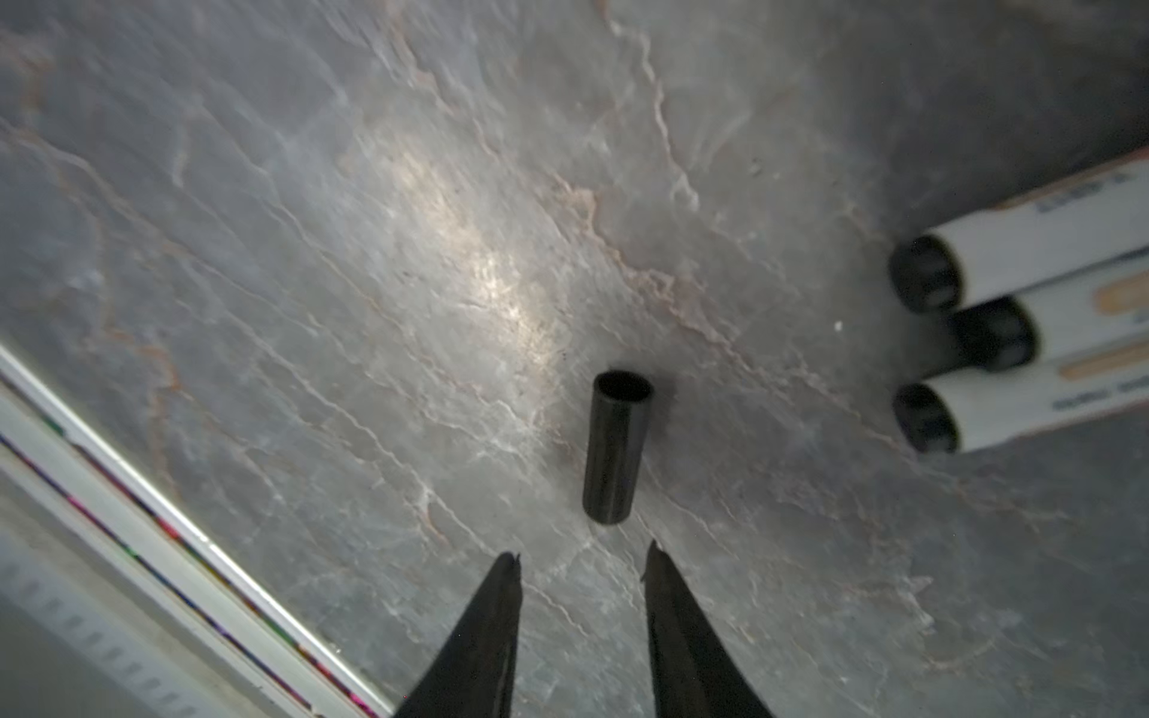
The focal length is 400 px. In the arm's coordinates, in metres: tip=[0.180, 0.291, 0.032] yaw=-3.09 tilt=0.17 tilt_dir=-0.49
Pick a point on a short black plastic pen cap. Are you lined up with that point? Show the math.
Short black plastic pen cap: pixel (620, 462)
Going straight down, the gripper lands at: (587, 506)
Error right in the image ≈ 0.008 m
Error up in the image ≈ 0.025 m
Image right, in the arm's axes = (cos(yaw), sin(yaw)) = (cos(-3.09), sin(-3.09)) = (-0.999, -0.052)
Image up, in the arm's axes = (-sin(yaw), cos(yaw)) = (0.052, -0.999)
Move = error right × image right + error up × image up = 0.008 × (-0.999, -0.052) + 0.025 × (0.052, -0.999) = (-0.007, -0.025) m
Target = tip + move = (0.180, 0.291) + (-0.007, -0.025) = (0.173, 0.266) m
Length of the move = √((-0.007)² + (-0.025)²) = 0.026 m
Lined up (within 0.02 m)? 0.026 ≥ 0.02, so no
